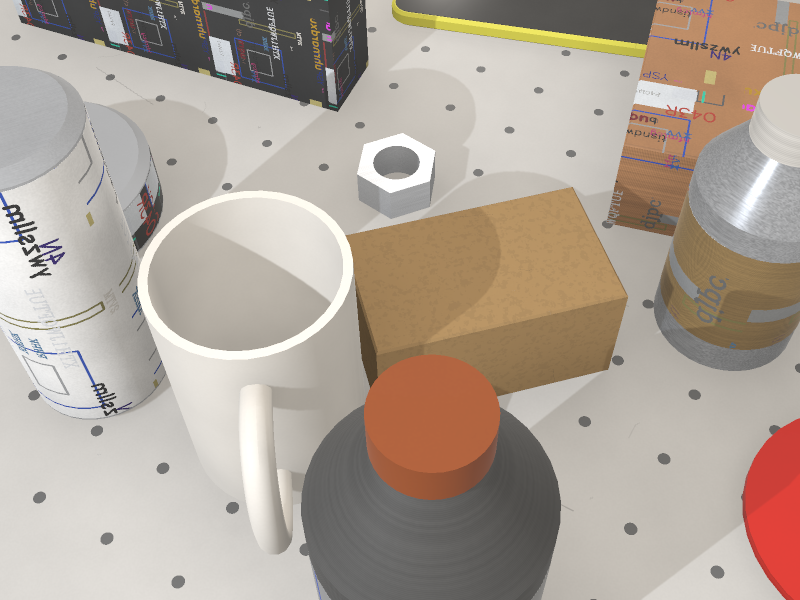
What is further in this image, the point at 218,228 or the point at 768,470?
the point at 768,470

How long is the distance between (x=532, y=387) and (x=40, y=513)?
0.188m

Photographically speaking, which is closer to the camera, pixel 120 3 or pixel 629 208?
pixel 629 208

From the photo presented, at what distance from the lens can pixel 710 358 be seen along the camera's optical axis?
0.391 meters

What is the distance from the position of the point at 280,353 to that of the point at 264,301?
8.2cm

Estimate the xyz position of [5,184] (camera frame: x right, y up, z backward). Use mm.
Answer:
(-110, 32, -281)

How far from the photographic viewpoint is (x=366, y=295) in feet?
1.174

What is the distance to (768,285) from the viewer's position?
350mm

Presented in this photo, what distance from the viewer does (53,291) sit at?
0.319 meters

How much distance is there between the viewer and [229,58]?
48.7 centimetres

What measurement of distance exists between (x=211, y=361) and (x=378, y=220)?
0.171m

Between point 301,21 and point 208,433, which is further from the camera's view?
point 301,21

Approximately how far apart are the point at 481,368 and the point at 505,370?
11 millimetres

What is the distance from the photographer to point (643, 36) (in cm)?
50.3

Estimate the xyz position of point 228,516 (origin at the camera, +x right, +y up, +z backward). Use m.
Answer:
(-0.062, -0.078, -0.361)

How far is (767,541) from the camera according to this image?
0.348 meters

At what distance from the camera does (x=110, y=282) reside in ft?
1.094
